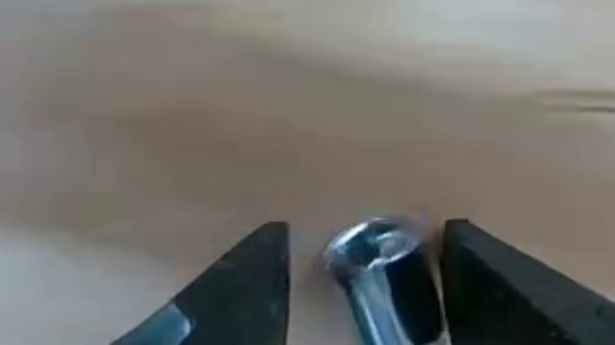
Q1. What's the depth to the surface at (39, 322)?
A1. 11.4 centimetres

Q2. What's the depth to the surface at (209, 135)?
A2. 10.4 centimetres

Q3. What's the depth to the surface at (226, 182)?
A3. 10.7 centimetres

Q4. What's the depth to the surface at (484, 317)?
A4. 8.6 centimetres

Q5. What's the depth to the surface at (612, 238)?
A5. 11.3 centimetres

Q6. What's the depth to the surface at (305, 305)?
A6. 11.5 centimetres

